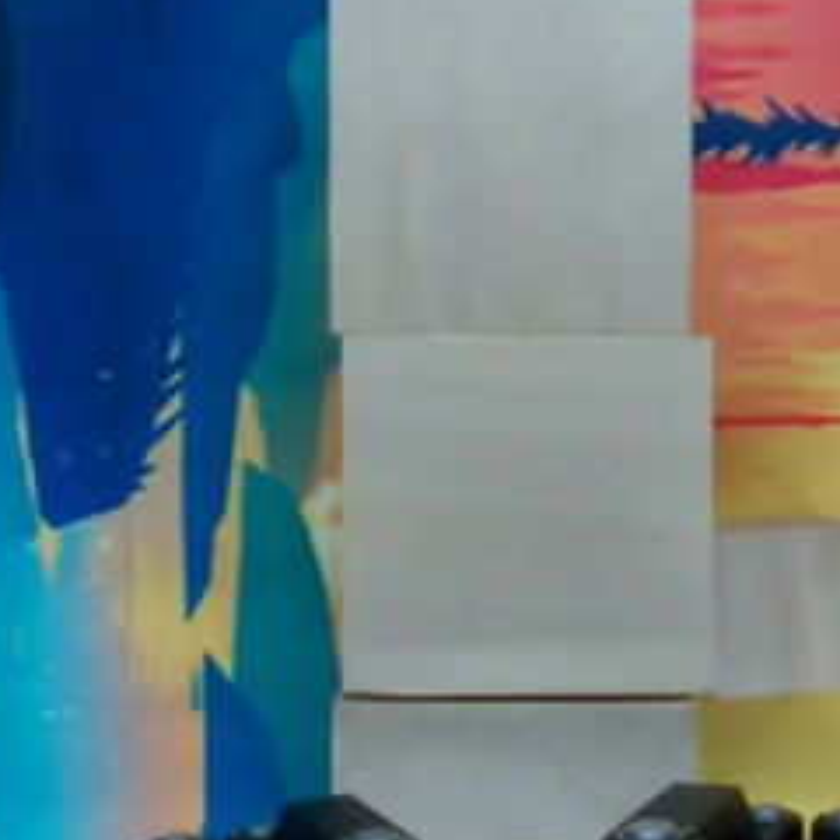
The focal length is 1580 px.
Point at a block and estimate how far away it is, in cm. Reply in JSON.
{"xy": [505, 61], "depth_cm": 25.4}
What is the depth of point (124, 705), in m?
0.31
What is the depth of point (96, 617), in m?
0.31
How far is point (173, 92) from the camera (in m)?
0.31
